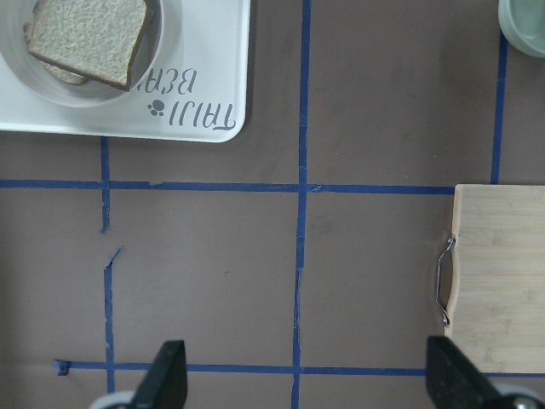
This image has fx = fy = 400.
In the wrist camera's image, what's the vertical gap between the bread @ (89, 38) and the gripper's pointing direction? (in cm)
Looks like 20.4 cm up.
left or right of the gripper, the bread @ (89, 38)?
For the bread @ (89, 38), it's left.
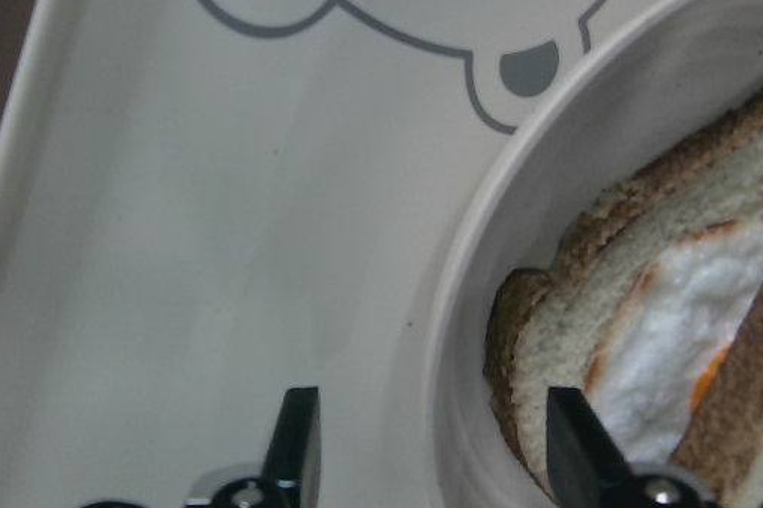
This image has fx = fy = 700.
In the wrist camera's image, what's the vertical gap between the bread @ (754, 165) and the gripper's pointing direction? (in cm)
Looks like 5.8 cm up.
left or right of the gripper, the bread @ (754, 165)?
For the bread @ (754, 165), it's right.
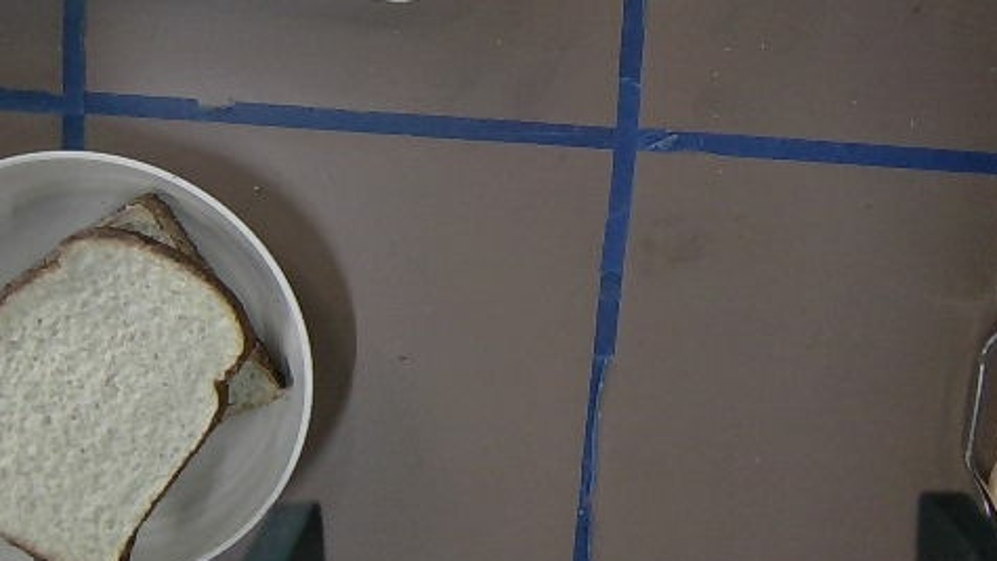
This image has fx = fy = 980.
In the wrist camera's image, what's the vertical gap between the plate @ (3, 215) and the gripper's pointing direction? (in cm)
Looks like 0.7 cm up.
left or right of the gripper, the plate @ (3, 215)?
For the plate @ (3, 215), it's left.
